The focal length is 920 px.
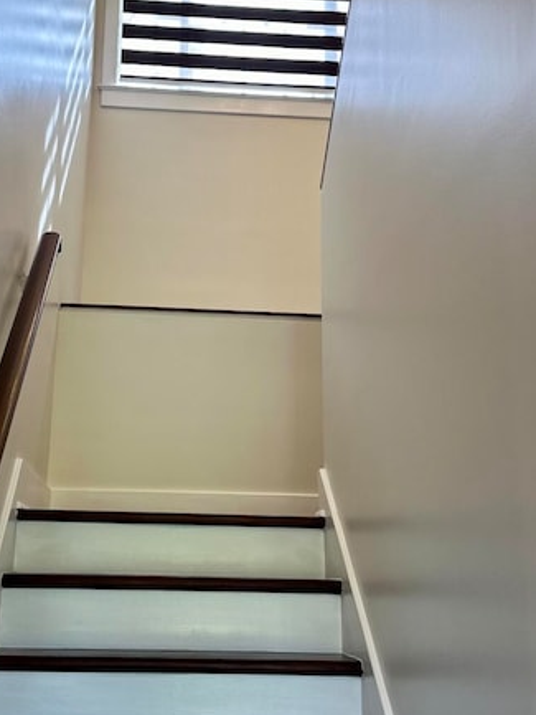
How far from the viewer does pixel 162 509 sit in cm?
356

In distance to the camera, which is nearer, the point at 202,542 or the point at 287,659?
the point at 287,659

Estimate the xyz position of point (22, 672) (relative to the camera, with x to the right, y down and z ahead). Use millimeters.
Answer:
(-542, 692, 2029)

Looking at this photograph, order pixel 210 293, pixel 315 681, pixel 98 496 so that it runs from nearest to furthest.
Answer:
pixel 315 681, pixel 98 496, pixel 210 293

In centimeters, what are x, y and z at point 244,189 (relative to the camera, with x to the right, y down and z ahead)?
(-12, -87, 472)

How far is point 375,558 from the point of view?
2.17 m

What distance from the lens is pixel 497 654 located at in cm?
137

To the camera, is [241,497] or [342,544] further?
[241,497]

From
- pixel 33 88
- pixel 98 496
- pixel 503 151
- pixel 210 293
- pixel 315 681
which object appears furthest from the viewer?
pixel 210 293

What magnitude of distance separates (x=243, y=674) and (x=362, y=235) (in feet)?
3.73

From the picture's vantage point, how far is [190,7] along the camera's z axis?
494cm

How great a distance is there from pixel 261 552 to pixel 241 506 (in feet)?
2.96

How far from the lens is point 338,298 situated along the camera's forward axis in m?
2.79

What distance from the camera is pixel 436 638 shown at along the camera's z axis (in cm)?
168

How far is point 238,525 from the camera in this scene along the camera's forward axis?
2669mm

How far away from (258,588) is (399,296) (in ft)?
2.83

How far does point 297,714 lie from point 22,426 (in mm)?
1138

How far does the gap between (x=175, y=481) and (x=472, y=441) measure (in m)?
2.23

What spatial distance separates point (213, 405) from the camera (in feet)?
12.2

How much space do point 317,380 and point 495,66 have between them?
97.1 inches

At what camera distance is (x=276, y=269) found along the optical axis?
468cm

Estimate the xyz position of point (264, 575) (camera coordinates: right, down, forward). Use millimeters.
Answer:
(-12, 631, 2708)

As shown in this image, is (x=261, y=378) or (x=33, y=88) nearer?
(x=33, y=88)
